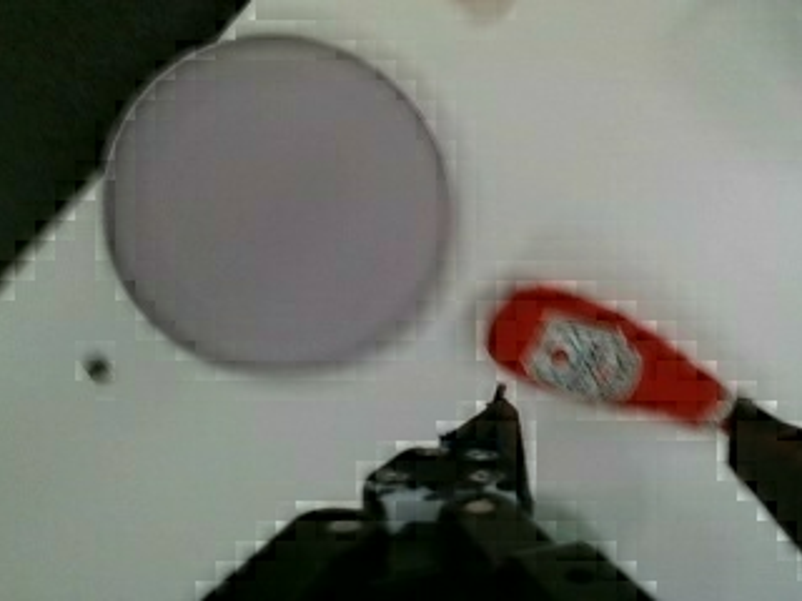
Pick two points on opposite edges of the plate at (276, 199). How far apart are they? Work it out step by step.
True span: about 22.1 cm
Edge pixels: (276, 36), (276, 364)
Span in the image = 364 - 36 = 328 px
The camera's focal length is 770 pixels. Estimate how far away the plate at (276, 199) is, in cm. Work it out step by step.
Distance from the camera = focal length * true span / span in the image = 770 * 22.1 / 328 = 51.9 cm
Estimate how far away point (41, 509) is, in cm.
54.2
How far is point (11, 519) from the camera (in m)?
0.54
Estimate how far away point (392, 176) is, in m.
0.53
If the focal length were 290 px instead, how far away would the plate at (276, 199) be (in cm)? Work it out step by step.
Distance from the camera = focal length * true span / span in the image = 290 * 22.1 / 328 = 19.5 cm
